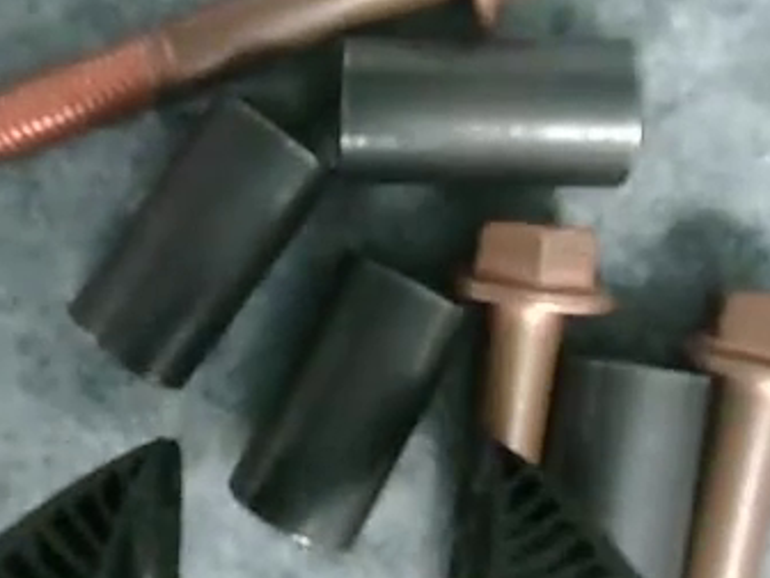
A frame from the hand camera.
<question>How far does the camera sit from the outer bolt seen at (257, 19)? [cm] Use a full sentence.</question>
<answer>In camera coordinates, the outer bolt seen at (257, 19) has a depth of 12.3 centimeters.</answer>
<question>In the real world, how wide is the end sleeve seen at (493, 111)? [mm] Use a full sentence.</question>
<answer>The end sleeve seen at (493, 111) measures 15 millimeters across.</answer>
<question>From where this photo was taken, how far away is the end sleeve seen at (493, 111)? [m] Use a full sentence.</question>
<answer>The end sleeve seen at (493, 111) is at a depth of 0.116 meters.</answer>
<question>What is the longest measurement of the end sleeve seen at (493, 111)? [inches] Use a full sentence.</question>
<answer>The estimate for the length of the end sleeve seen at (493, 111) is 1.3 inches.</answer>
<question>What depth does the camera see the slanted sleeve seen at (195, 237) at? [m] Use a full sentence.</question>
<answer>The z-distance from the camera to the slanted sleeve seen at (195, 237) is 0.121 meters.</answer>
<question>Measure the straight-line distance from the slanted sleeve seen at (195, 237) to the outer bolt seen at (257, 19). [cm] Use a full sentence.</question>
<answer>The estimated distance from the outer bolt seen at (257, 19) to the slanted sleeve seen at (195, 237) is 2.7 centimeters.</answer>
